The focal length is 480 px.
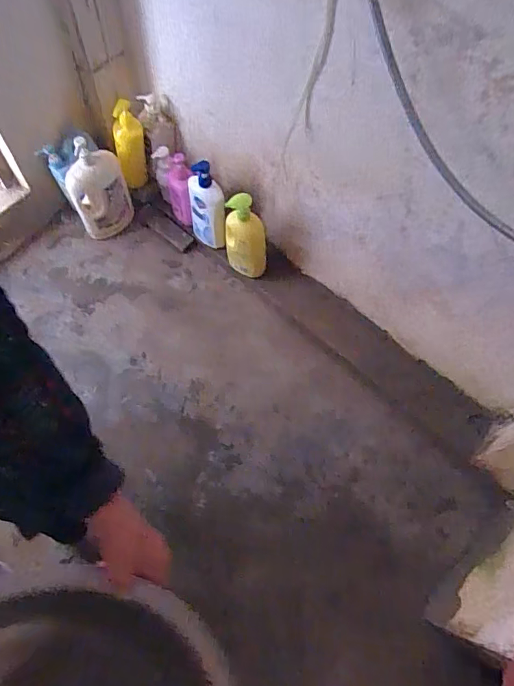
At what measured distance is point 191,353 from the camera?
4.398 ft

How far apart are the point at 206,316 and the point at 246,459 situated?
1.443ft

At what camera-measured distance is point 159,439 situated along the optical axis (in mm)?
1224

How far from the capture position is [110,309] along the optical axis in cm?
137.8

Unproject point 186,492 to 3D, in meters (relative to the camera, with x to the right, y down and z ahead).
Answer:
(-0.178, 0.377, 1.165)

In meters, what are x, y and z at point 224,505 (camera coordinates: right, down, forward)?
(-0.082, 0.403, 1.156)

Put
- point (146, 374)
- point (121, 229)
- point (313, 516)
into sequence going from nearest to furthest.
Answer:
point (313, 516), point (146, 374), point (121, 229)

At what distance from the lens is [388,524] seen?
112.7 centimetres

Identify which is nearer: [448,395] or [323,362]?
[448,395]

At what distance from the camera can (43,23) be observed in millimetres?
1114

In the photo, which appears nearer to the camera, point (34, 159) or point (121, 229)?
point (34, 159)

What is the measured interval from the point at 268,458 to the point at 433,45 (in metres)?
0.89

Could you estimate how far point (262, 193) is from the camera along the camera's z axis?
1266 millimetres

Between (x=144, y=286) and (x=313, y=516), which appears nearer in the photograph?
(x=313, y=516)

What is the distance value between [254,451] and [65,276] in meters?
0.78

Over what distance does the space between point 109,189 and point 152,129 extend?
0.20 metres

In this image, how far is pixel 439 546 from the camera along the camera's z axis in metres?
1.09

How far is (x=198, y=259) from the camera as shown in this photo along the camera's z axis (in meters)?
1.44

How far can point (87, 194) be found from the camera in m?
1.33

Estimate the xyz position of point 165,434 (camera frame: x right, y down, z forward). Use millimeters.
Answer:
(-245, 244, 1232)

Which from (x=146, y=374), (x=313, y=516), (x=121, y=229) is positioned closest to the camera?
(x=313, y=516)

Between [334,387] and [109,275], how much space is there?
0.74 m

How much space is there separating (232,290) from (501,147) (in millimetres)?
785
